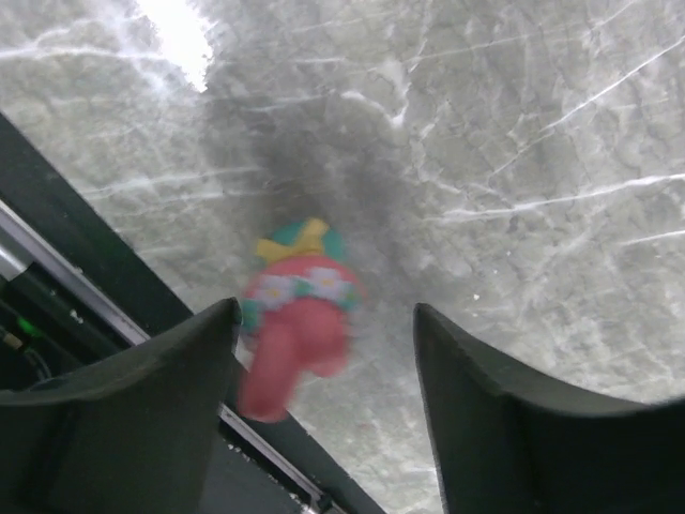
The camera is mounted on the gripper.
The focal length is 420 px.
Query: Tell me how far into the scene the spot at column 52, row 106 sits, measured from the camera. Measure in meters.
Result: 0.14 m
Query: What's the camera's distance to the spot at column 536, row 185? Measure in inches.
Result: 7 in
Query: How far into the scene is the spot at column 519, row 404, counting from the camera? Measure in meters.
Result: 0.06 m
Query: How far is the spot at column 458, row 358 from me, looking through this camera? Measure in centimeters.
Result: 9 cm
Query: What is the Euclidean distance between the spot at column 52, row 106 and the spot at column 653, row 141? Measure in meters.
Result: 0.23 m
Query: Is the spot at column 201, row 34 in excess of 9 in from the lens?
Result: no
